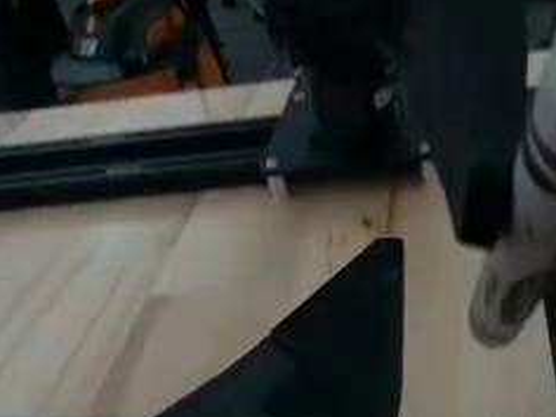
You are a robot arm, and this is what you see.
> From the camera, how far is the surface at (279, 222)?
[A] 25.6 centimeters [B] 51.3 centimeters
B
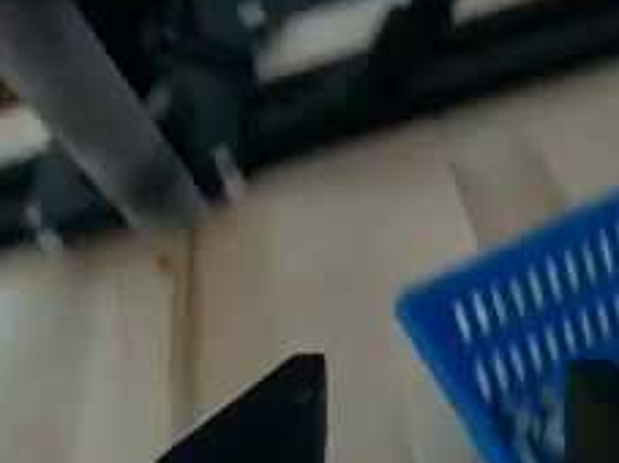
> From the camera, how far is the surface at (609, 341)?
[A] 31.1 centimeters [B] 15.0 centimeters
A
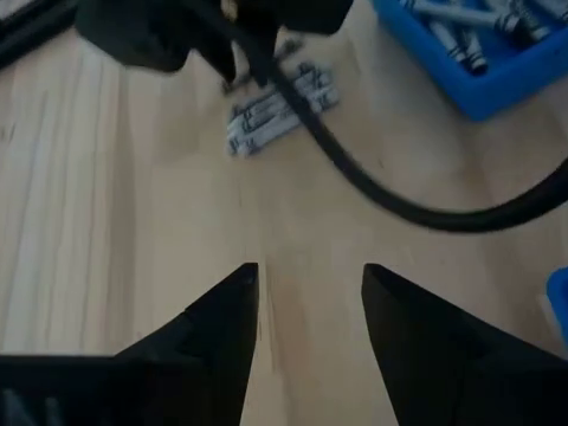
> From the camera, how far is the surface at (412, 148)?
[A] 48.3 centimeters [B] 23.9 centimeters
B
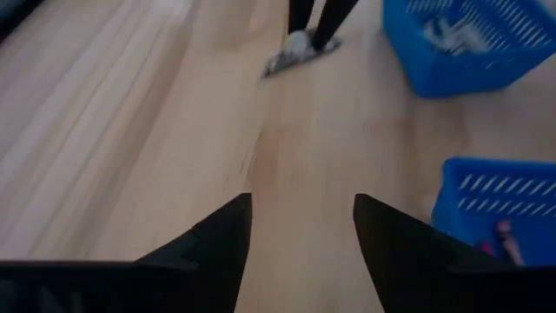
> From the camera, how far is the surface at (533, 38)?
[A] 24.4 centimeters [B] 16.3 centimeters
A
